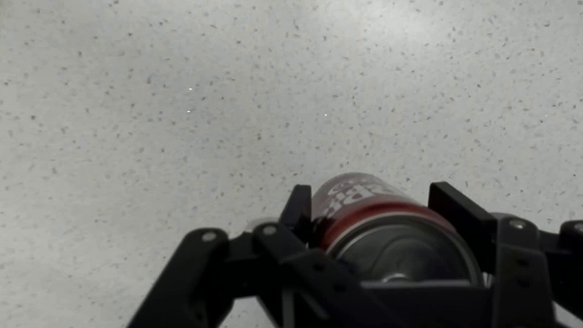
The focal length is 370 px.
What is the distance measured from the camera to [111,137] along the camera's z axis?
25.6 centimetres

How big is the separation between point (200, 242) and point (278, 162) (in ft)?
0.467

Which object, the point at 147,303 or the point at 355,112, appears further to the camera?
the point at 355,112

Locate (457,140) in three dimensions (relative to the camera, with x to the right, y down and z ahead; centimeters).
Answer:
(11.3, -1.6, 24.9)

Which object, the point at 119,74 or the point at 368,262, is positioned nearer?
the point at 368,262

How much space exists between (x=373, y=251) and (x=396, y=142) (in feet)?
0.486

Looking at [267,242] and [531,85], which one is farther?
[531,85]

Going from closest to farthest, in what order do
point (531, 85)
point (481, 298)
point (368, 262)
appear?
point (481, 298) < point (368, 262) < point (531, 85)

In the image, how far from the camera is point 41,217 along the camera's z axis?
264mm

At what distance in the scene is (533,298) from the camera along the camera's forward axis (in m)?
0.079

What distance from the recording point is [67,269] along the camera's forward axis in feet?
0.879

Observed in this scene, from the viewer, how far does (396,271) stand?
11.6cm

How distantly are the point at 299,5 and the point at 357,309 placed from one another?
212 millimetres

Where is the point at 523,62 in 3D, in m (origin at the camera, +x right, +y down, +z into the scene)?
(0.153, -0.067, 0.241)

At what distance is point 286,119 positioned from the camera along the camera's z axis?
0.251 meters

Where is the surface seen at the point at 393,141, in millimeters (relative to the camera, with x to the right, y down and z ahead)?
(69, -15, 250)

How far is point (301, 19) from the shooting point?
0.242m

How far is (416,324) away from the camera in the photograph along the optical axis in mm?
82

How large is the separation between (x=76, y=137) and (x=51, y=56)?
0.179ft

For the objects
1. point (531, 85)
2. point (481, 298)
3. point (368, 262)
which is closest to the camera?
point (481, 298)

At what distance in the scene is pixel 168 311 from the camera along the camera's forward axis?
0.088 metres

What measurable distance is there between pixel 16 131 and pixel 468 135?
1.003ft

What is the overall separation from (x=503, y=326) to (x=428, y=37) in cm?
21.0
